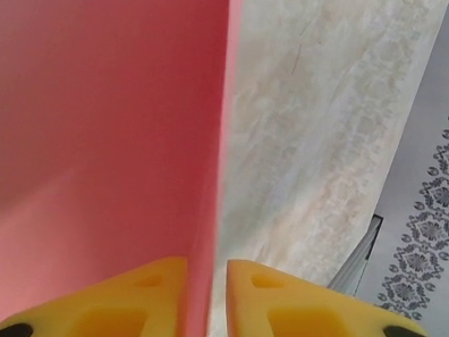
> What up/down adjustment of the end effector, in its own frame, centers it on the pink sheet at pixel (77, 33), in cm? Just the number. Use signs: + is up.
5
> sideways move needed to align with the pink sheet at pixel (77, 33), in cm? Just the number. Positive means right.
-3
